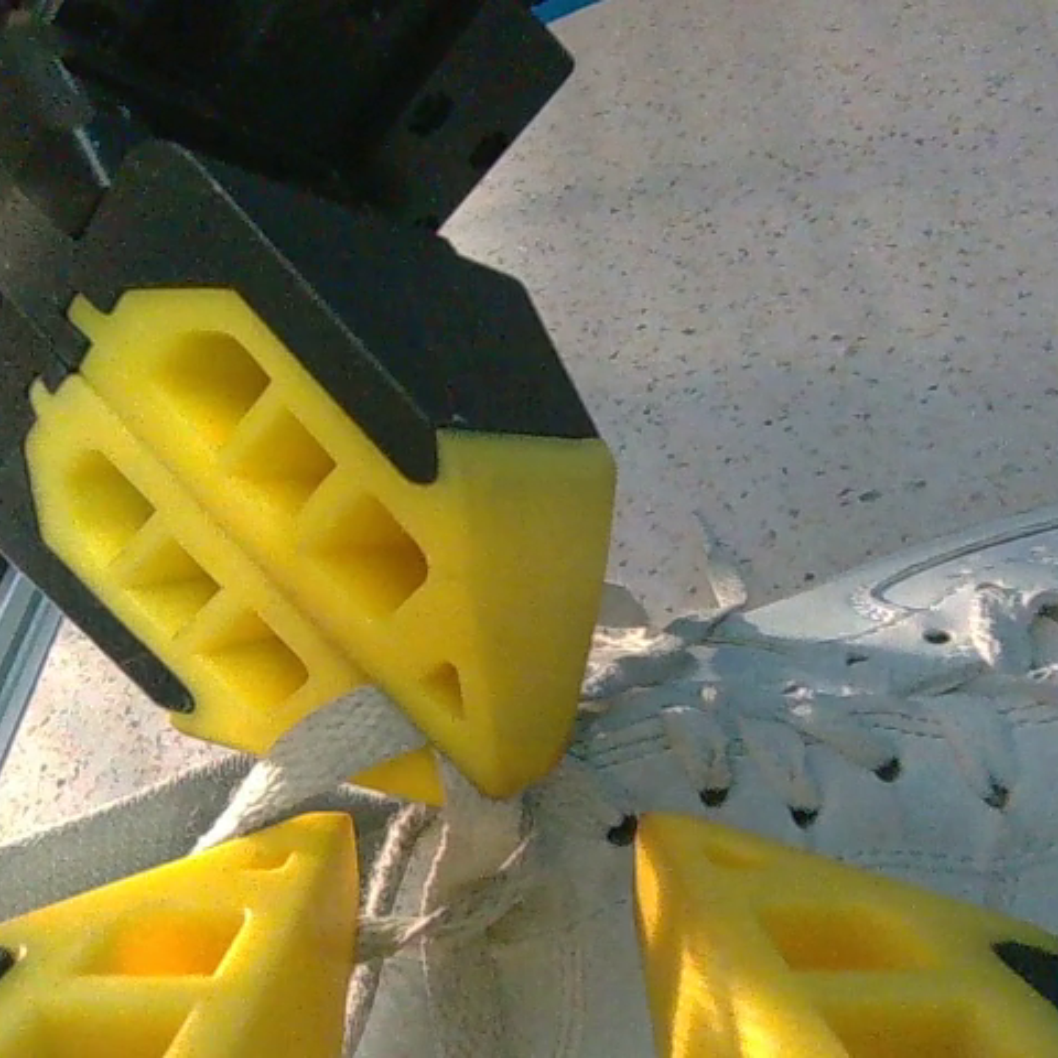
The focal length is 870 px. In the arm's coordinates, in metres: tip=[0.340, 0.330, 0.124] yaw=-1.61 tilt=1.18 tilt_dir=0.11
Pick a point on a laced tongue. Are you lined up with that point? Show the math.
Laced tongue: at (501, 970)
Where the gripper would land, going straight down: (509, 872)
Offset right in the image ≈ -0.008 m
Offset up in the image ≈ -0.006 m
Image right, in the arm's axes = (cos(yaw), sin(yaw)) = (cos(-1.61), sin(-1.61)) = (-0.039, -0.999)
Image up, in the arm's axes = (-sin(yaw), cos(yaw)) = (0.999, -0.039)
Move = offset right · image right + offset up · image up = -0.008 · (-0.039, -0.999) + (-0.006) · (0.999, -0.039) = (-0.006, 0.008) m
New position = tip + move = (0.340, 0.330) + (-0.006, 0.008) = (0.334, 0.338) m
Length of the move = √((-0.006)² + 0.008²) = 0.010 m
Lined up (within 0.02 m)? 0.010 < 0.02, so yes
